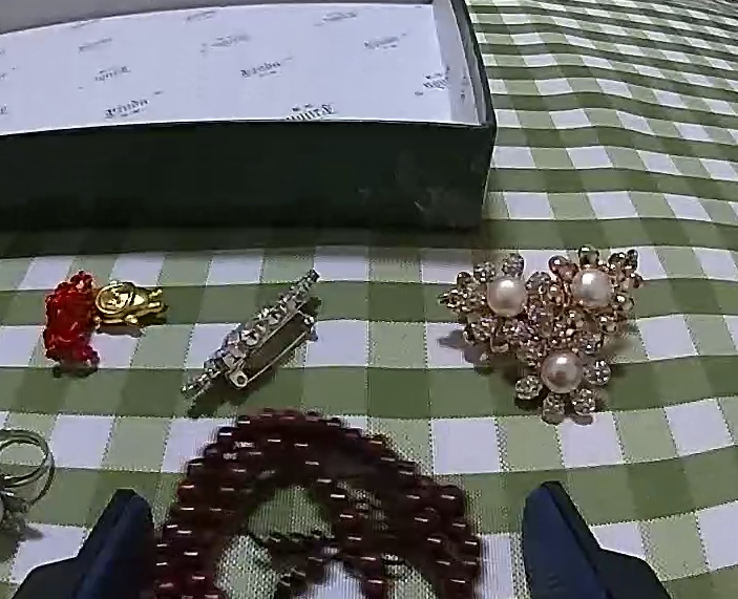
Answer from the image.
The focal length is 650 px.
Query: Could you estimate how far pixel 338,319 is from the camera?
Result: roughly 16.0 cm
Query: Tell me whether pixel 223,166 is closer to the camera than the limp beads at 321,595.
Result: no
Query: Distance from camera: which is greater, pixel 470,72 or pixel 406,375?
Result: pixel 470,72
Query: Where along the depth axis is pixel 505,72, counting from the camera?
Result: roughly 27.0 cm
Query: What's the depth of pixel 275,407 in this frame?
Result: roughly 14.0 cm
